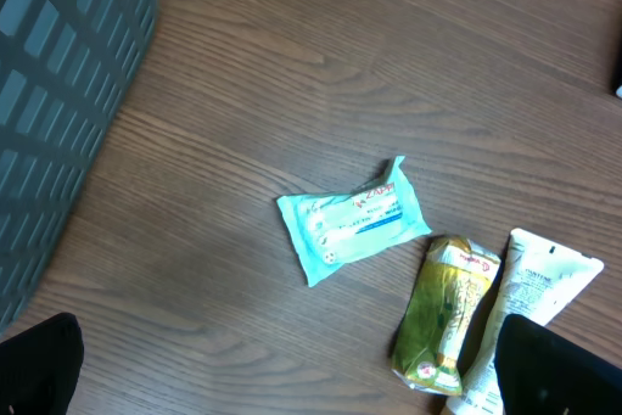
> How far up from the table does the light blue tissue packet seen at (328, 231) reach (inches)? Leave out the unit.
1.4
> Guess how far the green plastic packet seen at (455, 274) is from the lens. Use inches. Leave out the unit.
13.4
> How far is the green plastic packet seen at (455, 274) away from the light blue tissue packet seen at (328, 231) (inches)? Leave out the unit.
4.6
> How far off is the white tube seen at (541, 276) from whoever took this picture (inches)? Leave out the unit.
14.1
